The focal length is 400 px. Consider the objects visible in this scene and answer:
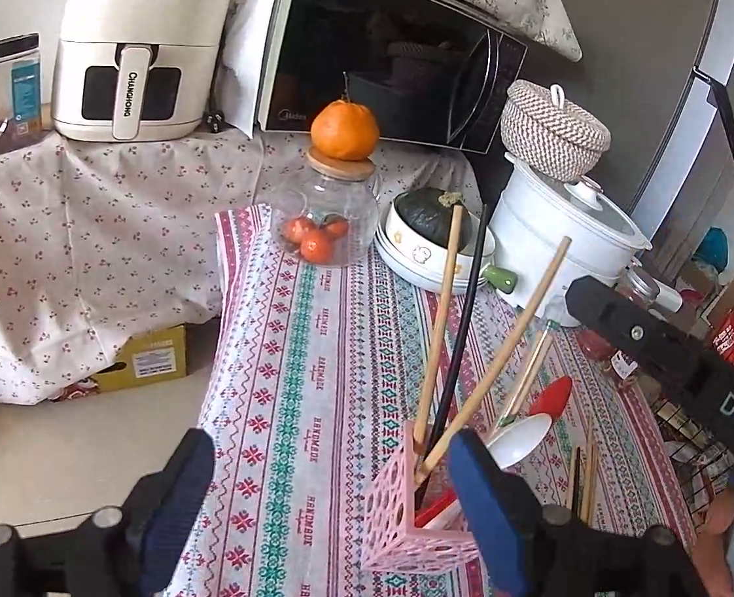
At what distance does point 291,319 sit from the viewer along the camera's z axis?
406 millimetres

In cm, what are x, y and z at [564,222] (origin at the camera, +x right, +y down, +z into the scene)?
(25.0, -9.8, 45.8)

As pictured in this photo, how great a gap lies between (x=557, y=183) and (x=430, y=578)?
514 millimetres

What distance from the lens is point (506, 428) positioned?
8.50 inches

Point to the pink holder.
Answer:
(417, 511)

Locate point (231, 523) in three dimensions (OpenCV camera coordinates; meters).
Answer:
(-0.093, 0.156, 0.237)

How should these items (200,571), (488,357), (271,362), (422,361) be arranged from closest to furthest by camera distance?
(200,571), (271,362), (422,361), (488,357)

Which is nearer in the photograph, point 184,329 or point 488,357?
point 488,357

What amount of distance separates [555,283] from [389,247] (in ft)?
0.756

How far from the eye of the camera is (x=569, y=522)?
2.67 inches

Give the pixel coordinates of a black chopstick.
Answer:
[462, 341]

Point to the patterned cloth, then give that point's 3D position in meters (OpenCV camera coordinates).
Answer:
(282,380), at (-0.074, 0.072, 0.346)

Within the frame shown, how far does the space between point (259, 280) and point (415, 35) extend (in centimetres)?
41.2

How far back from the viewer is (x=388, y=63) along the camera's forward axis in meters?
0.506

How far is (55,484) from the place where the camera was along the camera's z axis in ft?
1.398

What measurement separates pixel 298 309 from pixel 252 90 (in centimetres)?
30.6

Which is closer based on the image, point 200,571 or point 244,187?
point 200,571

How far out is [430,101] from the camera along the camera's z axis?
595 mm

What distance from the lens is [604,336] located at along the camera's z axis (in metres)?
0.139

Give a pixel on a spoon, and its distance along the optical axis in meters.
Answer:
(518, 439), 0.218 meters

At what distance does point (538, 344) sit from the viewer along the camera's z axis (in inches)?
9.20
